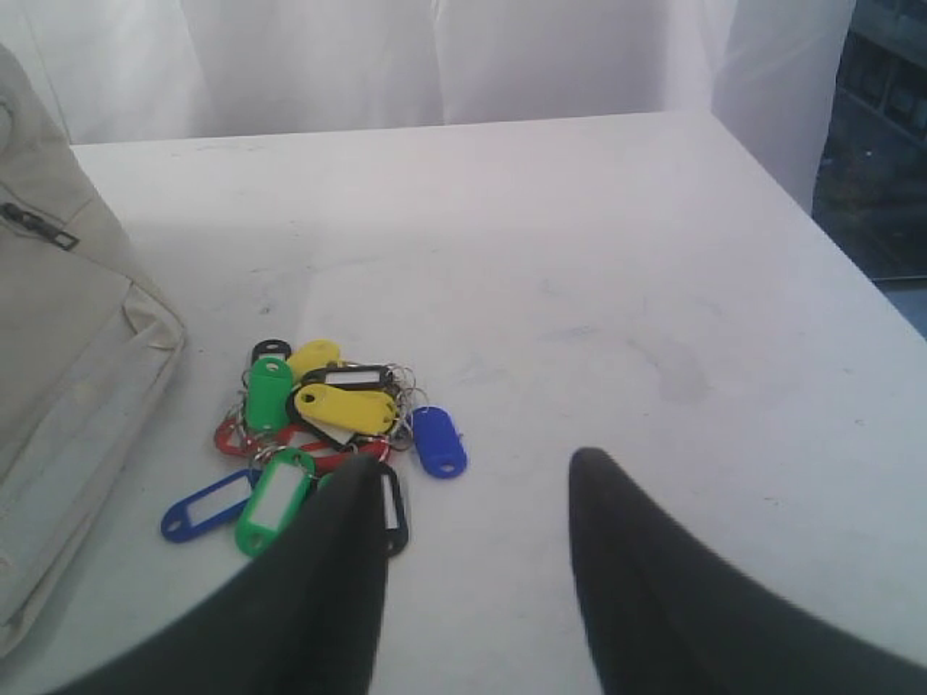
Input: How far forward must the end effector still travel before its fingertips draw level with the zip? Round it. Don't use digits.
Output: thirty centimetres
